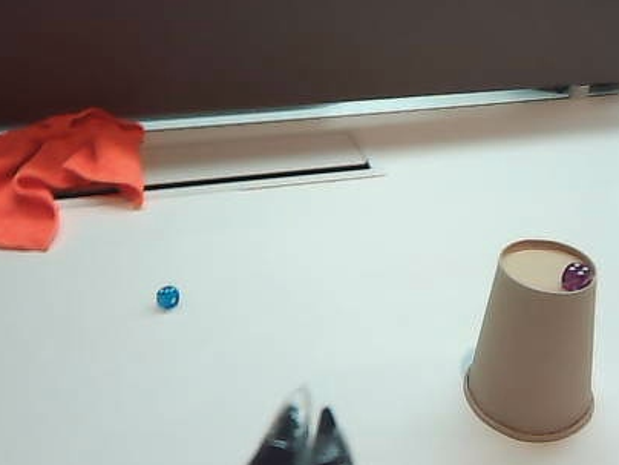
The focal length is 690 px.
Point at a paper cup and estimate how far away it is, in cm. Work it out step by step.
Position in the image: (532, 344)
Edges: (526, 441), (534, 240)
Size in the image = sqrt((534 - 526)**2 + (441 - 240)**2) = 201 px
True size ~ 11.1 cm
Distance = focal length * true size / size in the image = 690 * 11.1 / 201 = 38.1 cm
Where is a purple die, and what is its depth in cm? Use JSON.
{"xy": [575, 275], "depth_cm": 36.8}
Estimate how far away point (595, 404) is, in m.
0.418
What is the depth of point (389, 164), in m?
0.697
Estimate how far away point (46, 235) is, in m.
0.550
